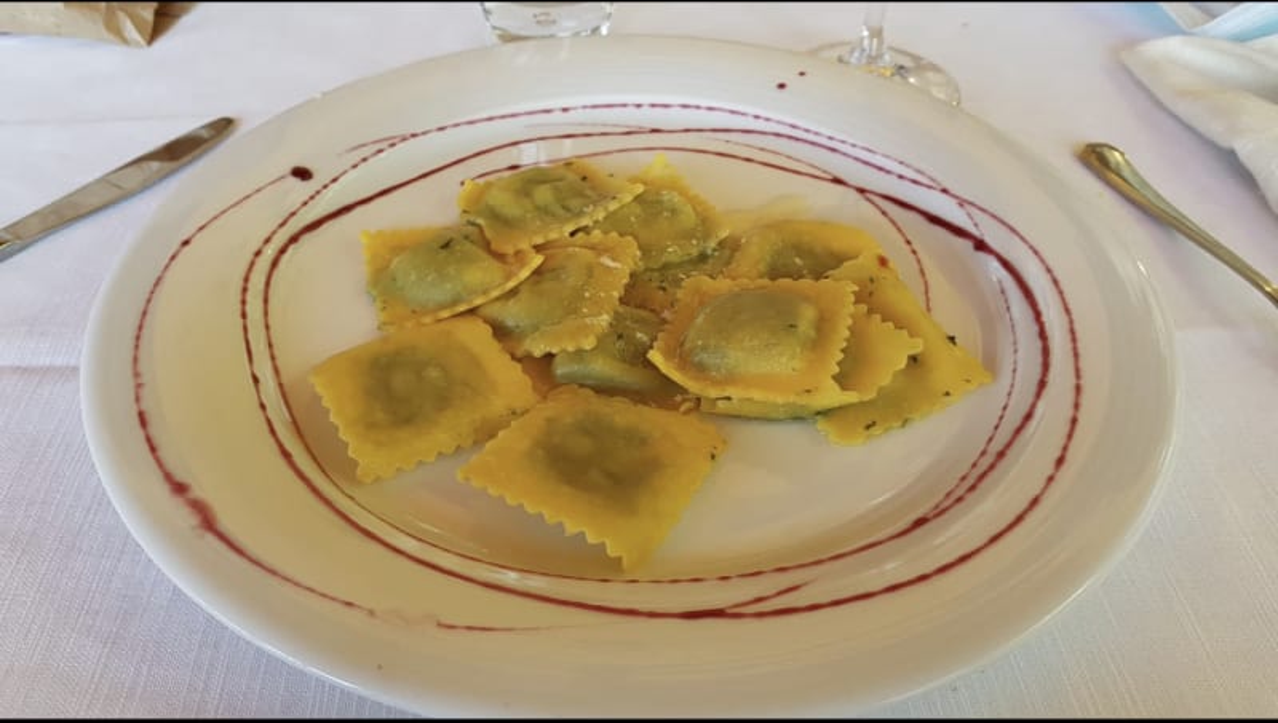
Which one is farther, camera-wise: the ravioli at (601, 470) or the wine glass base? wine glass base
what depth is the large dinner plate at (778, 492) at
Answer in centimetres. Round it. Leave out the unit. 35
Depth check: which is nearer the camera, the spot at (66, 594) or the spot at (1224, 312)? spot at (66, 594)
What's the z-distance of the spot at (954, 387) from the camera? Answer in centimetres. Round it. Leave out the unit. 37
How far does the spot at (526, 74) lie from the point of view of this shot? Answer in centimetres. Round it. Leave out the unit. 48
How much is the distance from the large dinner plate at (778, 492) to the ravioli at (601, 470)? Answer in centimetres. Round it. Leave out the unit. 5
